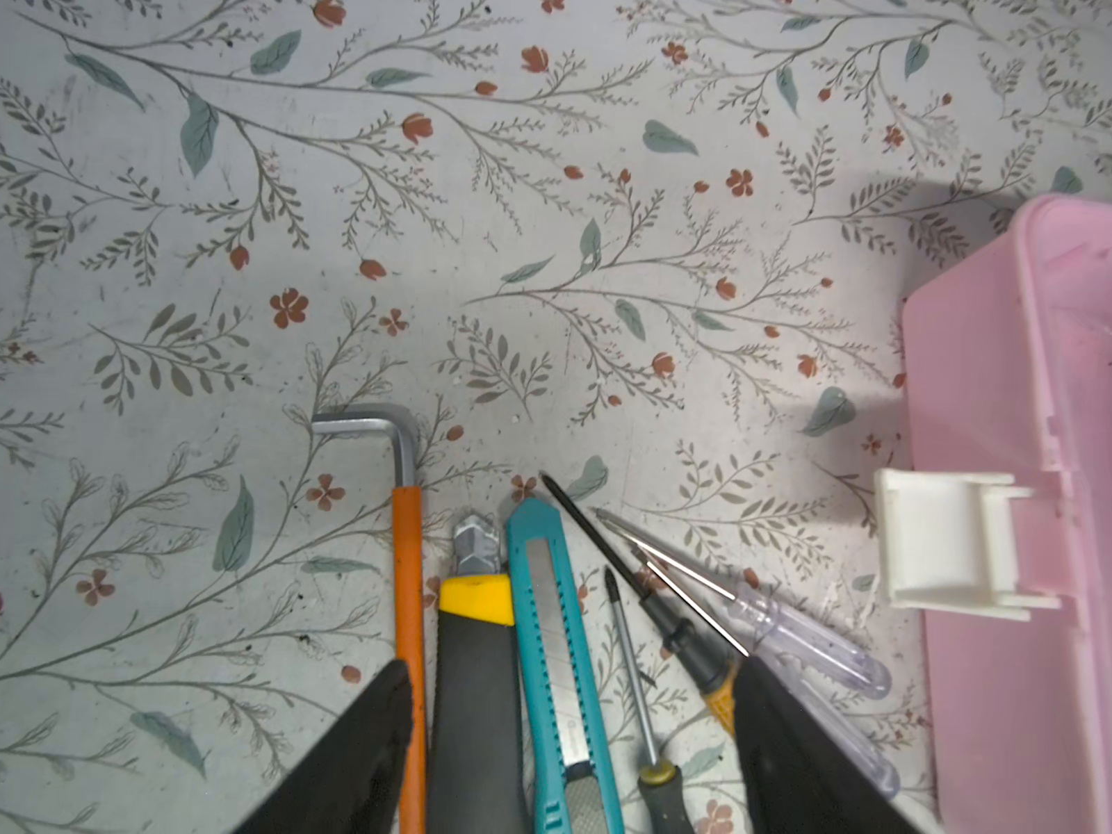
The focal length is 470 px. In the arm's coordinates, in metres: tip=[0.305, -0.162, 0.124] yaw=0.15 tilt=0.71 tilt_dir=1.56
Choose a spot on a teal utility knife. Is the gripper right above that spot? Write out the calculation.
Teal utility knife: at (577, 806)
Going straight down, the gripper lands at: (532, 610)
Error right in the image ≈ 0.018 m
Error up in the image ≈ -0.066 m
Image right, in the arm's axes = (cos(yaw), sin(yaw)) = (cos(0.15), sin(0.15)) = (0.989, 0.149)
Image up, in the arm's axes = (-sin(yaw), cos(yaw)) = (-0.149, 0.989)
Move = error right · image right + error up · image up = 0.018 · (0.989, 0.149) + (-0.066) · (-0.149, 0.989) = (0.028, -0.063) m
Goal = tip + move = (0.305, -0.162) + (0.028, -0.063) = (0.333, -0.225) m
Distance to move = √(0.028² + (-0.063)²) = 0.069 m
Lined up (within 0.02 m)? 0.069 ≥ 0.02, so no
